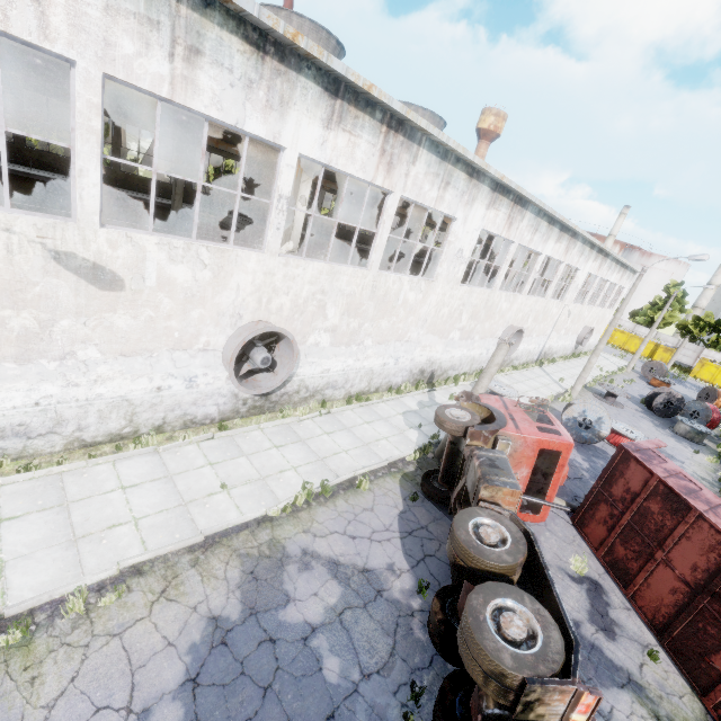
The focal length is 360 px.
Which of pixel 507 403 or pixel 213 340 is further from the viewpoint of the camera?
pixel 507 403

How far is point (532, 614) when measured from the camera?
16.6 feet

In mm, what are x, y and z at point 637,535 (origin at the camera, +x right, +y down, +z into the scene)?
(7378, 4673, 9617)

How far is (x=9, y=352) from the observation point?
713 centimetres

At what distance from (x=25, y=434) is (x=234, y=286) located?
5.66 metres

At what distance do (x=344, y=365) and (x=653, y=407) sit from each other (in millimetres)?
24958

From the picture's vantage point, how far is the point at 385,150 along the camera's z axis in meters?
10.8

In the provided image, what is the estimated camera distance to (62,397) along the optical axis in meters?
8.11

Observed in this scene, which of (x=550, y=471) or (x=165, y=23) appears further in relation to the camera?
(x=550, y=471)

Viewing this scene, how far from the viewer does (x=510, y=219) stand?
17281 millimetres

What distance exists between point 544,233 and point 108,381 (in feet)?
71.0

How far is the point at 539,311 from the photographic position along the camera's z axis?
2544cm

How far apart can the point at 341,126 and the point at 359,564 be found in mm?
10910

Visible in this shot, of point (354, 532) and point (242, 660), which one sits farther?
point (354, 532)

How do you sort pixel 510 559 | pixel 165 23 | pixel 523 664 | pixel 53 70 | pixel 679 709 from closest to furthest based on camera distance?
pixel 523 664 → pixel 510 559 → pixel 165 23 → pixel 679 709 → pixel 53 70

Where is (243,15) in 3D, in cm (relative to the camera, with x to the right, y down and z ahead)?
(-228, -675, 704)

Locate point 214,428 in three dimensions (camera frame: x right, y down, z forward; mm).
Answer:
(-4458, 2083, 11016)

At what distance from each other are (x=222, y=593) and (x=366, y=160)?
1122 cm

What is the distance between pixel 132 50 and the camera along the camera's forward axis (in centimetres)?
634

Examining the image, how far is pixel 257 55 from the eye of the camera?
24.9 ft

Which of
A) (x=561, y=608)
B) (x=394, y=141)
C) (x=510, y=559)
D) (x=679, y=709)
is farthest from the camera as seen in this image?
(x=394, y=141)

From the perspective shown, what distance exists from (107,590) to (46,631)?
2.82ft

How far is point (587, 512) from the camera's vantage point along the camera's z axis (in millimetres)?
11289
